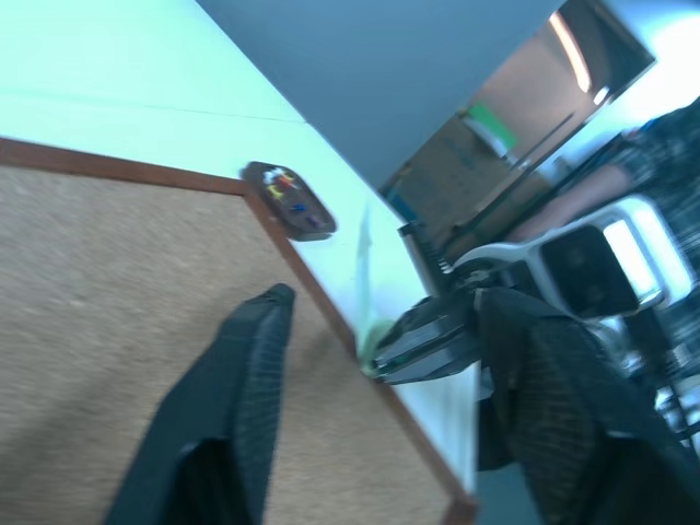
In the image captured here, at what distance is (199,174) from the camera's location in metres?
0.310

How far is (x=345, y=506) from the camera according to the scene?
0.204 m

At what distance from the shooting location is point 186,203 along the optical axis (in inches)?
10.96

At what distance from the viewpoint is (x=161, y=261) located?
226 mm

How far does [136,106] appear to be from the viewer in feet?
1.083

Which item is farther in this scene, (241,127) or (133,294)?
(241,127)

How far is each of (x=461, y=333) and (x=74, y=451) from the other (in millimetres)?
149

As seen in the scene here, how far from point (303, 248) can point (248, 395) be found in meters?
0.313

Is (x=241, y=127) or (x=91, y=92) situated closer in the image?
(x=91, y=92)

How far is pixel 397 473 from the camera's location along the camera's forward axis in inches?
9.81

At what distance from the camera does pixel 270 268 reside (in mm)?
300

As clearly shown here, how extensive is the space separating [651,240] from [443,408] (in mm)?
237

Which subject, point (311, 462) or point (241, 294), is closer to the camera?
point (311, 462)

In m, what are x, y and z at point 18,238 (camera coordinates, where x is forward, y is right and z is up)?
(0.174, -0.136, 0.011)

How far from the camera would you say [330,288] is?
14.36 inches

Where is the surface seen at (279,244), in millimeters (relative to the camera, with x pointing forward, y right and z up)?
(330, -54, 16)

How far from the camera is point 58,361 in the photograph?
0.154 meters

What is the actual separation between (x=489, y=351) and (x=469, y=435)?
12.10 inches

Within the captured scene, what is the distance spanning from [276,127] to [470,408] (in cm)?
40.6

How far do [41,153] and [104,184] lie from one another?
0.031 meters

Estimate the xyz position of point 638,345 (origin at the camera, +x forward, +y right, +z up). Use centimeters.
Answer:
(18.3, 12.4, -3.4)

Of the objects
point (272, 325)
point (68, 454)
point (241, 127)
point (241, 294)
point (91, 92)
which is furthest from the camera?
point (241, 127)

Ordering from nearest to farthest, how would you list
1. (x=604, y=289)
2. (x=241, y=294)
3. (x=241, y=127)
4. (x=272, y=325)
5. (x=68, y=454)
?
(x=272, y=325) → (x=68, y=454) → (x=604, y=289) → (x=241, y=294) → (x=241, y=127)
